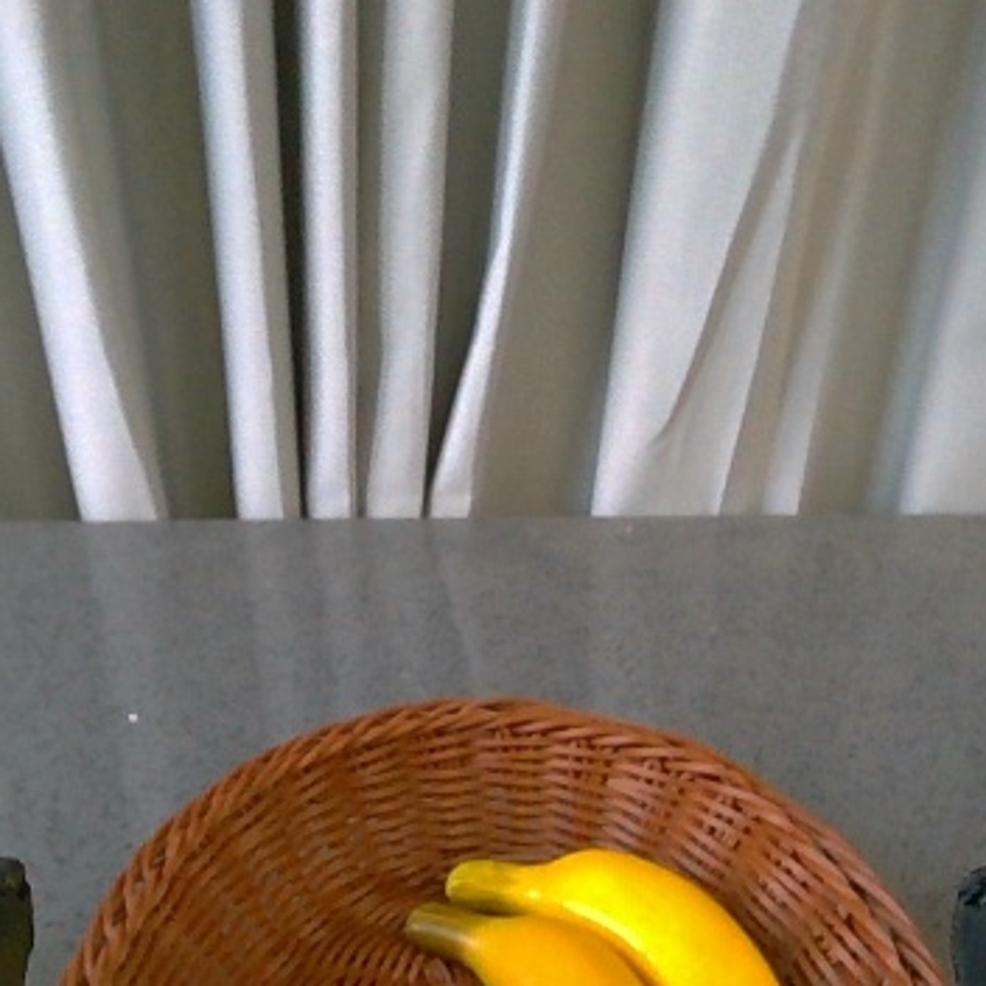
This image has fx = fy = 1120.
Input: Measured only along the gripper's pointing direction, how far away from the fingertips is the wicker basket near [429, 729]?
A) 96.9 centimetres B) 189.3 centimetres C) 25.4 centimetres D) 49.6 centimetres
Output: C)
